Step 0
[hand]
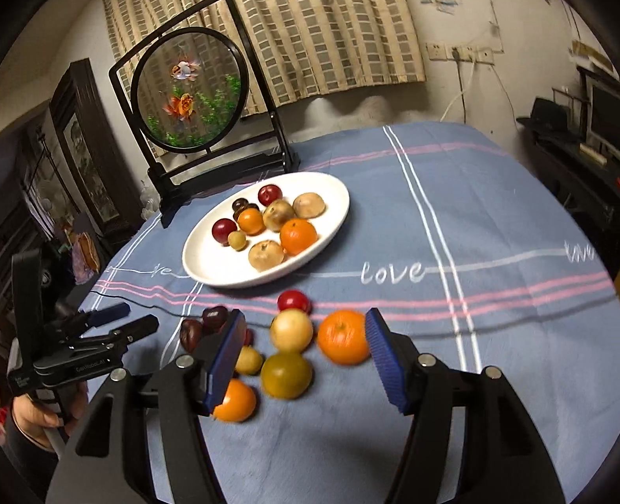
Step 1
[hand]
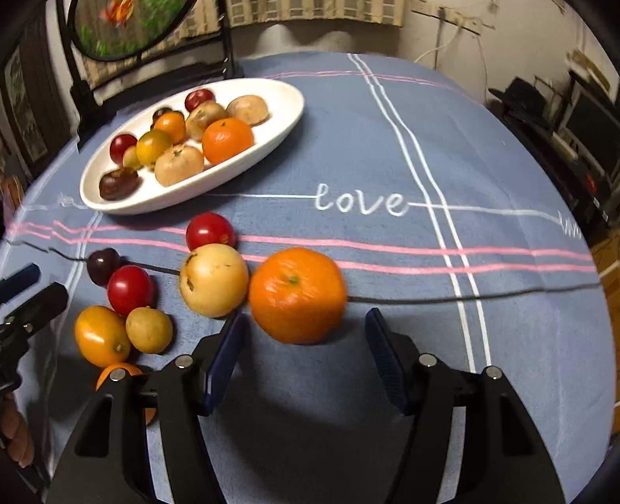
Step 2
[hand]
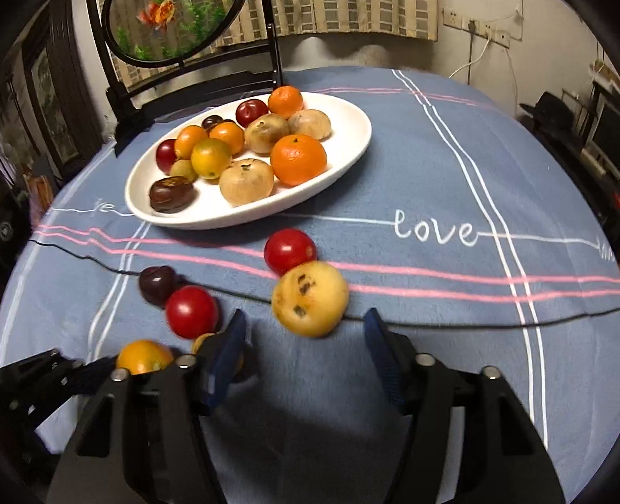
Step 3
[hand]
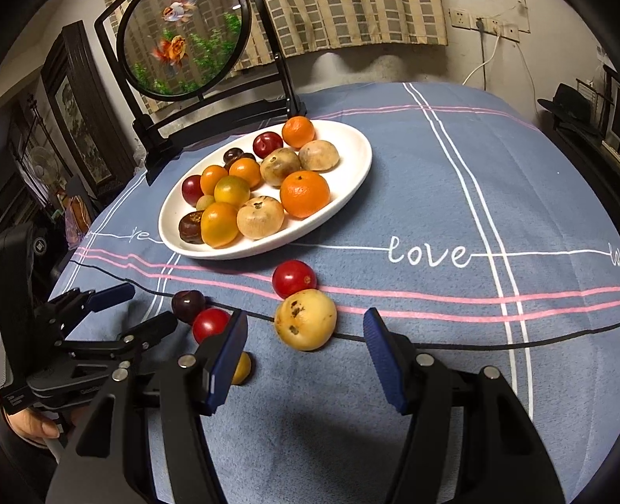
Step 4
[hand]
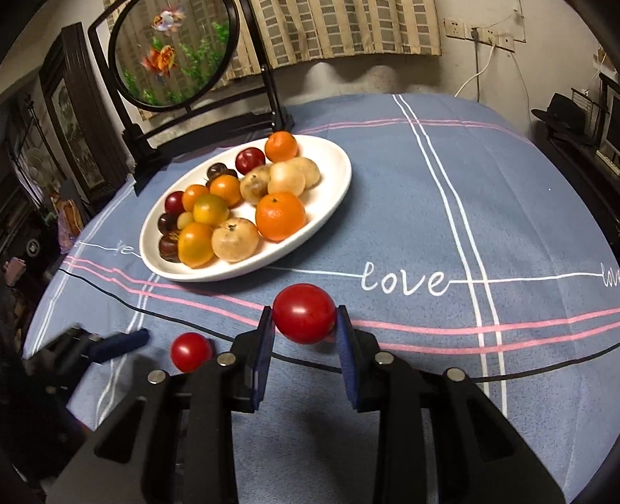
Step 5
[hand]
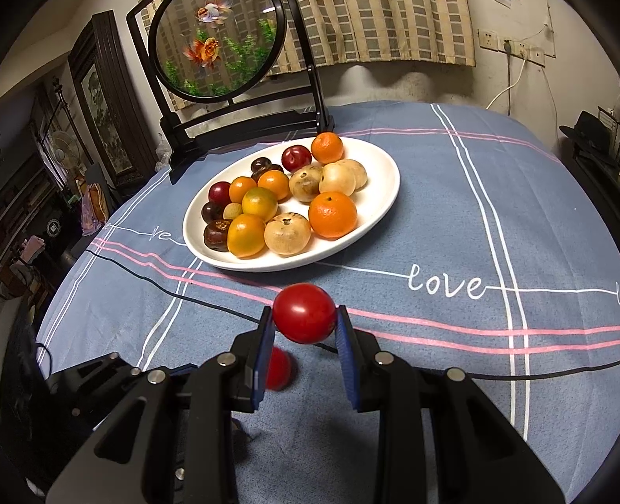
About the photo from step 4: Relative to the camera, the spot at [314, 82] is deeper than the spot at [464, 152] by 587 millimetres.
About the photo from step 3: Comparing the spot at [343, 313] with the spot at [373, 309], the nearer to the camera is the spot at [373, 309].
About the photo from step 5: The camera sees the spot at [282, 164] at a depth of 311 millimetres.
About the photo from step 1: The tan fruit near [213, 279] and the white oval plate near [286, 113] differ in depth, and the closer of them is the tan fruit.
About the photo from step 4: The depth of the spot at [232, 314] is 180 millimetres.
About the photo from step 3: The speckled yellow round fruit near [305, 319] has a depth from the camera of 127 millimetres.
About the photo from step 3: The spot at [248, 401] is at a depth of 131 millimetres.
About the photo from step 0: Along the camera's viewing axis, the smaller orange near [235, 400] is 152 millimetres out.
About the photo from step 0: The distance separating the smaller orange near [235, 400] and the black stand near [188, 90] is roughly 539 millimetres.
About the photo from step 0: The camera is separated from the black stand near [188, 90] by 373 millimetres.
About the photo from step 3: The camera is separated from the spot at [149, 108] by 908 millimetres.
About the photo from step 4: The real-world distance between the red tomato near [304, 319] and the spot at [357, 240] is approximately 111 millimetres.
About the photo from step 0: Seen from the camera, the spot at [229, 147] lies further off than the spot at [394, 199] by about 154 millimetres.
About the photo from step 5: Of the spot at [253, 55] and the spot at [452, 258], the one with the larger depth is the spot at [253, 55].
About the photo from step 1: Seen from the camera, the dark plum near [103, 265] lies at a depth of 119 millimetres.
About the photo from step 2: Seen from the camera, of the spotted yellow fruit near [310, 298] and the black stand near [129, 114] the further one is the black stand.
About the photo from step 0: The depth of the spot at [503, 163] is 299 millimetres.
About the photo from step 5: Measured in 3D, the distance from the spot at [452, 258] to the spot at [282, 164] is 240 millimetres.
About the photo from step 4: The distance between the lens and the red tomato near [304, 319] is 102 millimetres.
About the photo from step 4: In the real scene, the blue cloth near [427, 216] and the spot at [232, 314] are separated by 185 millimetres, point to point.
